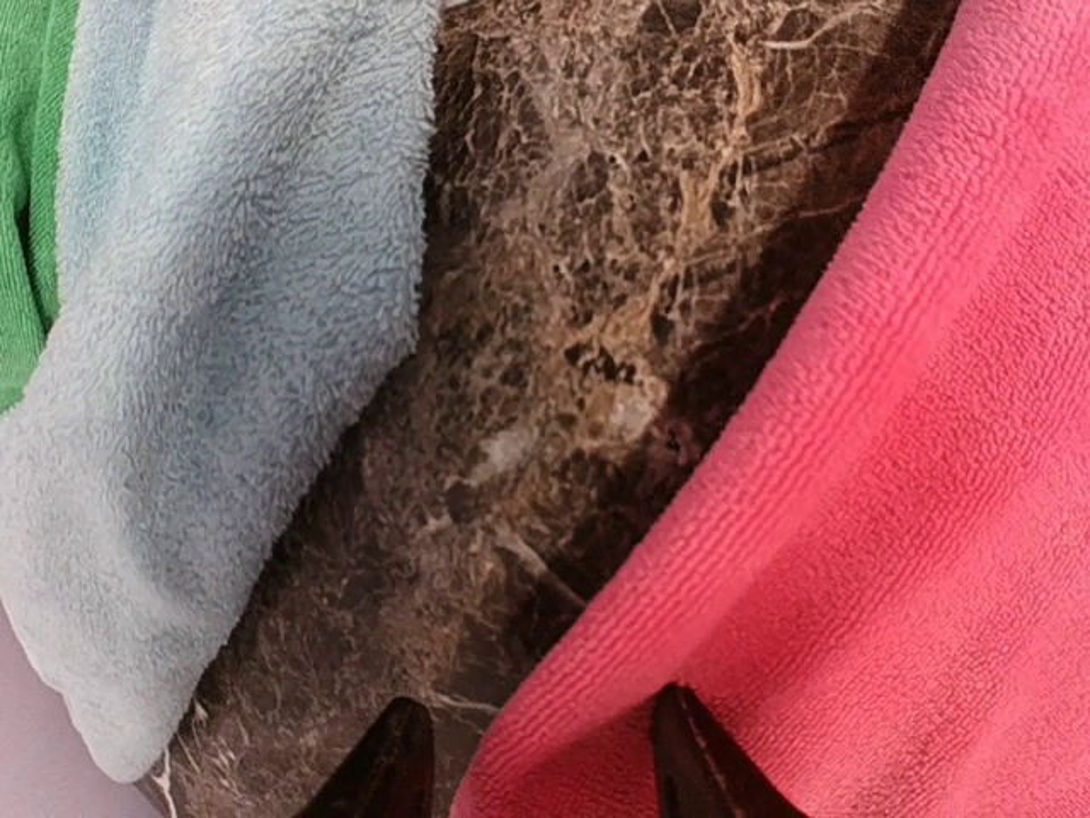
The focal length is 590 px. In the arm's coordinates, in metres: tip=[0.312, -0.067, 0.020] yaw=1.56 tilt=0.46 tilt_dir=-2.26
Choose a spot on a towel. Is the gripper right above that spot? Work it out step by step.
Towel: at (240, 188)
Where the gripper would land: (544, 720)
Error right in the picture ~ -0.044 m
Error up in the picture ~ 0.092 m
Picture right, in the arm's axes = (cos(yaw), sin(yaw)) = (cos(1.56), sin(1.56)) = (0.011, 1.000)
Picture up, in the arm's axes = (-sin(yaw), cos(yaw)) = (-1.000, 0.011)
Move = error right * picture right + error up * picture up = -0.044 * (0.011, 1.000) + 0.092 * (-1.000, 0.011) = (-0.092, -0.043) m
Goal = tip + move = (0.312, -0.067) + (-0.092, -0.043) = (0.220, -0.110) m
Distance to move = sqrt((-0.092)**2 + (-0.043)**2) = 0.102 m
Lined up (within 0.02 m)? 0.102 >= 0.02, so no
